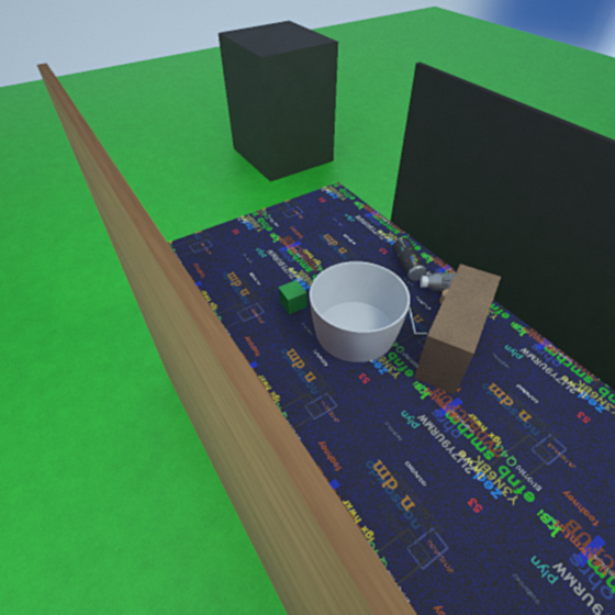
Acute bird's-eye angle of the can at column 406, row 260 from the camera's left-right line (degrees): 79
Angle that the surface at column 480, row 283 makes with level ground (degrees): 0
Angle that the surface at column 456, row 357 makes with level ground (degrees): 90
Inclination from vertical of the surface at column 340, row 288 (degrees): 8
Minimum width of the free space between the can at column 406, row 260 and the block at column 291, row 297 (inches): 11.2
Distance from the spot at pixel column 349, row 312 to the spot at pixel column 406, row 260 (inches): 8.9
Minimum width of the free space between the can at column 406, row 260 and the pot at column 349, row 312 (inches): 5.0
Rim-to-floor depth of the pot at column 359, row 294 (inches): 4.7
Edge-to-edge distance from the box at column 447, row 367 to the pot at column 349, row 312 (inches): 2.4
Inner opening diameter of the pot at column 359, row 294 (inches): 8.4
